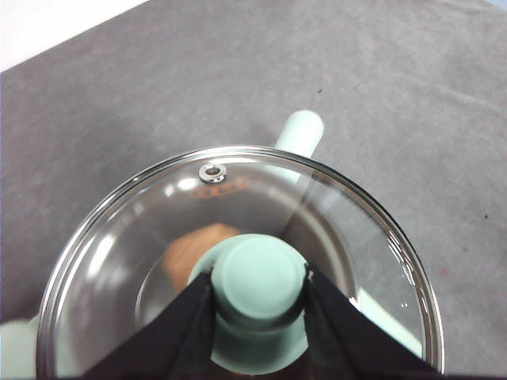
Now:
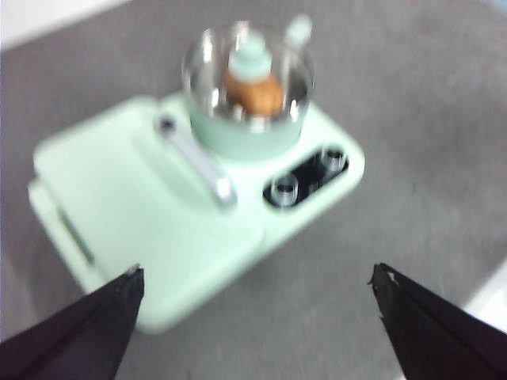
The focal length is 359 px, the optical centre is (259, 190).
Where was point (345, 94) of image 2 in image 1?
hidden
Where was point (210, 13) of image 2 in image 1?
[153, 84]
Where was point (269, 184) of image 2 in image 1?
out of view
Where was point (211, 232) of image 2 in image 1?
out of view
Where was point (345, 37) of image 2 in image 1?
[356, 105]
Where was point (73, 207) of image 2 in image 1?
out of view
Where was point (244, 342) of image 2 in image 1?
out of view
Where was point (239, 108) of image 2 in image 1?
hidden
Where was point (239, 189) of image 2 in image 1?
out of view
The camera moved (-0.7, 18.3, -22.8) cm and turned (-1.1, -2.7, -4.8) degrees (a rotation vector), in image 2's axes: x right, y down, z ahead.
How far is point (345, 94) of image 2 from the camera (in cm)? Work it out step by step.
Match in image 1: hidden, so can't triangulate
Depth by eye ≈ 61.5 cm
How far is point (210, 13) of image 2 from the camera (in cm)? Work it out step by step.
Match in image 1: (153, 84)
Lens distortion: small
Corrected for the turn = (153, 84) rotated by (1.1, 2.7, 4.8) degrees = (180, 70)
Disparity in y = 70 − 13 = 57 px
Pixels from centre = 70 − 190 = -120 px
Depth = (focal length × move down − pixels from centre × move ahead) / disparity = (359 × 18.3 − (-120) × (-22.8)) / 57 = (6569.7 − 2736) / 57 = 3833.7 / 57 = 67.3 cm
